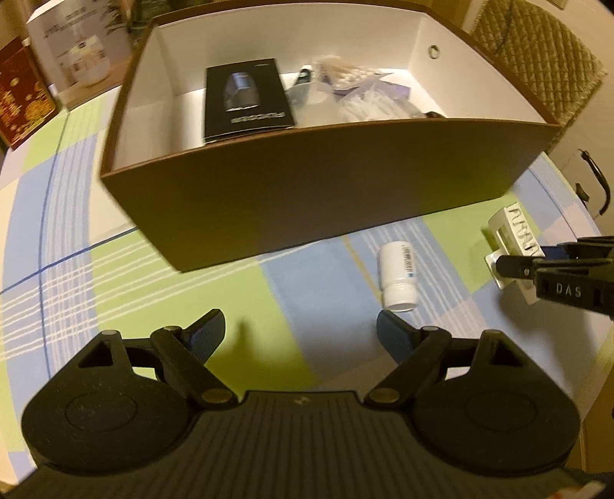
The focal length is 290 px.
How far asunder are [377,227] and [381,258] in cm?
3.9

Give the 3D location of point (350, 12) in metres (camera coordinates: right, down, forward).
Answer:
(0.059, -0.280, 0.258)

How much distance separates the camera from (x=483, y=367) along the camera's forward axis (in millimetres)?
63

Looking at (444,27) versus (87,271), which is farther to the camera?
(444,27)

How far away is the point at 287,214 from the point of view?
0.577ft

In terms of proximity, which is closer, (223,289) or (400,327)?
(400,327)

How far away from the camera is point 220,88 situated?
0.790ft

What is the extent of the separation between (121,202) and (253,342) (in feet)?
0.410

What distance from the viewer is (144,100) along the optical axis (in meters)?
0.177

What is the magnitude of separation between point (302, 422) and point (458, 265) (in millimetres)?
219

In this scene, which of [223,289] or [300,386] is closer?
[300,386]

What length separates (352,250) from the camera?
22.4 centimetres

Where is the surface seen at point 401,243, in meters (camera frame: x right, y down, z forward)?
(0.073, -0.001, 0.198)

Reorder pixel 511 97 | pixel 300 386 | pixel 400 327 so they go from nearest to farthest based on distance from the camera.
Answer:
pixel 400 327, pixel 300 386, pixel 511 97

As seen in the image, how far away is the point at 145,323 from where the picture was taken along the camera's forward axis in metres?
0.189

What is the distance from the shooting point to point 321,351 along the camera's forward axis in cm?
18.8

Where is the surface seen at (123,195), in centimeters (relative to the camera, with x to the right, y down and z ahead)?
(-8.4, -2.3, 11.6)

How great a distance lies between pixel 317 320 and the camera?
0.198m

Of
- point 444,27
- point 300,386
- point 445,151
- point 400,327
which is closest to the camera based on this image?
point 400,327

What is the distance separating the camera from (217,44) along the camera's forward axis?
260 millimetres

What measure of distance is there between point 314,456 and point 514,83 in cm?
32.6

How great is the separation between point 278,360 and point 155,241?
4.42 inches

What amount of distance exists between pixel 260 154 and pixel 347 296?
0.127m
